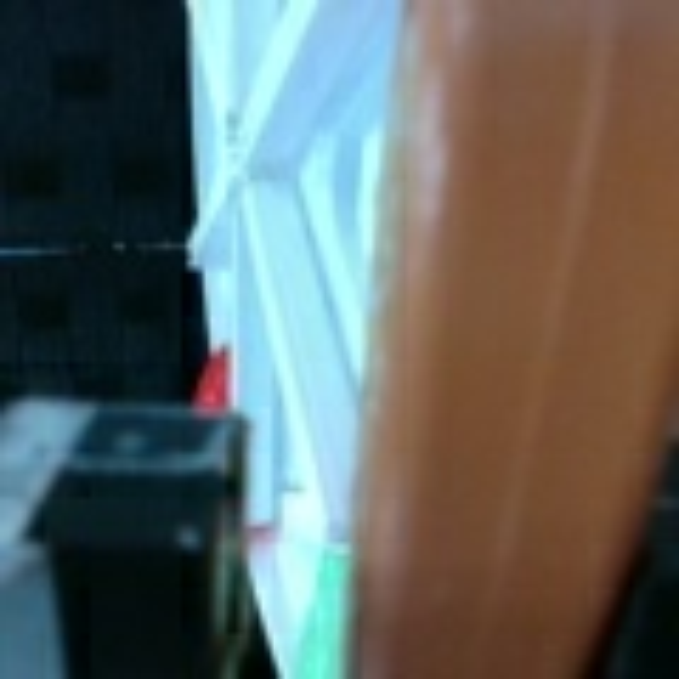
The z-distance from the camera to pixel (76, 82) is 24 inches.
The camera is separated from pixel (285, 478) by 8 inches.
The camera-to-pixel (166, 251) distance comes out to 27 inches.
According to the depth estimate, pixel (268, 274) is 6 inches from the camera.
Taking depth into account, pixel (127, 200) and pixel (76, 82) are 3 inches apart.
